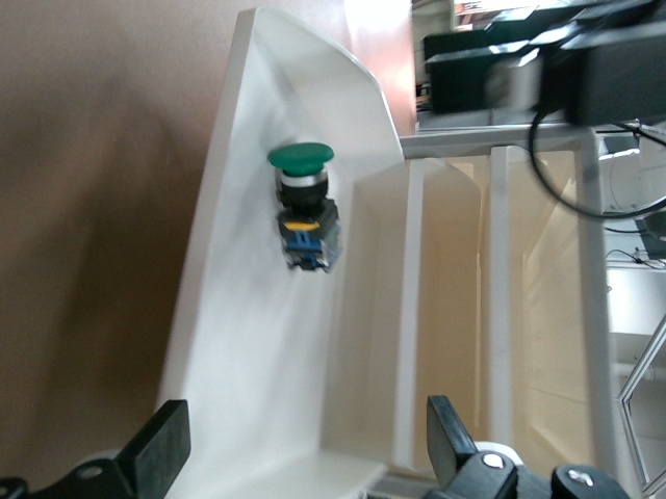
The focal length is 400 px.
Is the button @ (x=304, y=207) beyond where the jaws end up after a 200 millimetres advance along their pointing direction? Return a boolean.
False
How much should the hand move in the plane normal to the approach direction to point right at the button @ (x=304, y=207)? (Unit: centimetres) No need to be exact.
left by 1, then up by 8
